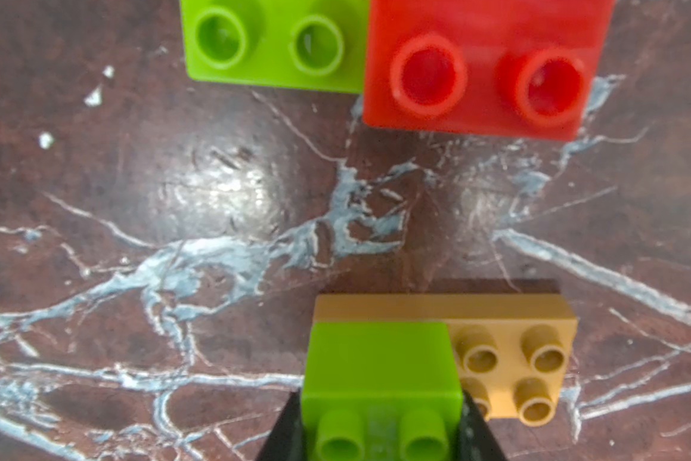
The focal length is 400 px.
[request] How far off is the tan brick seen at (513, 355) from the fingertips in each gripper direction? Give it in meters. Use a full sentence.
[reply] My fingers reach the tan brick seen at (513, 355) once I move 0.03m to the right, 0.01m up and 0.01m forward.
[request] How far off is the green brick seen at (381, 367) from the hand's fingertips? Give it in meters. Use a full sentence.
[reply] Distance from the claw tips to the green brick seen at (381, 367) is estimated at 0.02m.
